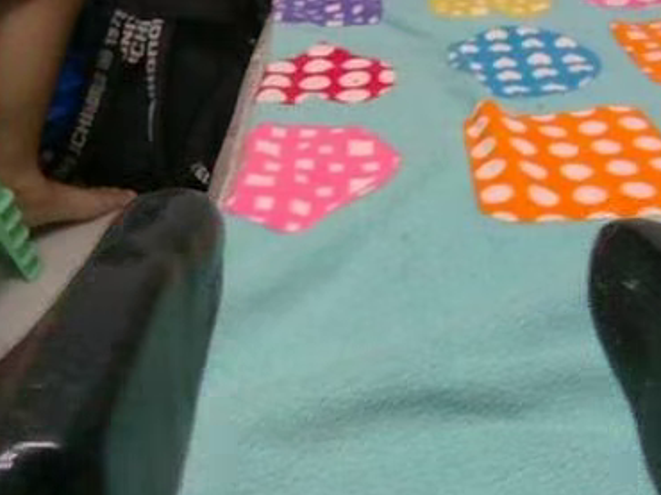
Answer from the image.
Tell me the distance between the camera and the spot at pixel (100,145). I need it in cm. A rough figure will do. Write numbers in words.
one hundred thirteen centimetres

Estimate how far the spot at pixel (259,419) lies from the spot at pixel (197,25) in the physical scene. I need it in cm. A rough figure will do. Write numbers in words.
eighty-seven centimetres

Give the pixel coordinates of the blanket. Not visible? Then just say "not visible".
(493,306)

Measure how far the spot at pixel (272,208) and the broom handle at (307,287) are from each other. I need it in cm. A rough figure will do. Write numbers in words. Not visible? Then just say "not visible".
not visible

